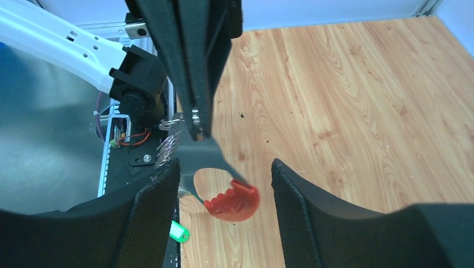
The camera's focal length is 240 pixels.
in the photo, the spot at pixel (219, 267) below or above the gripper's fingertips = below
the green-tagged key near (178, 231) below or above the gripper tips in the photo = below
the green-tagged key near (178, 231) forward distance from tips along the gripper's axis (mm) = 40
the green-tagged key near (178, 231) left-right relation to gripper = left
